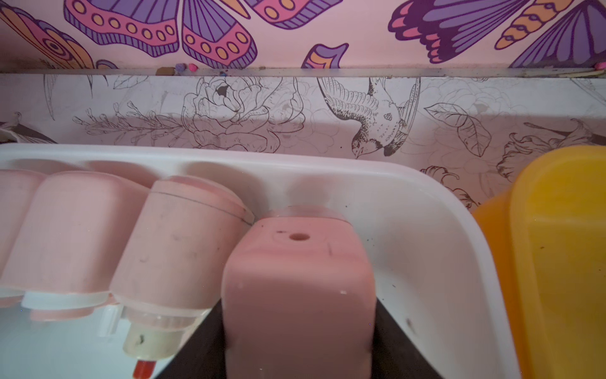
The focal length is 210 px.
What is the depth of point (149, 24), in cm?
24.3
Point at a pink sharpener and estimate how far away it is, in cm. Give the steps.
Location: (299, 262)
Endpoints: (221, 297), (376, 297)
Size in the image = 376 - 221 = 155 px
Actual size: about 5.0 cm
Depth = focal length * actual size / size in the image = 210 * 5.0 / 155 = 6.8 cm
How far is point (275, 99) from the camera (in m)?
0.24
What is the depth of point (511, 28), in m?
0.21
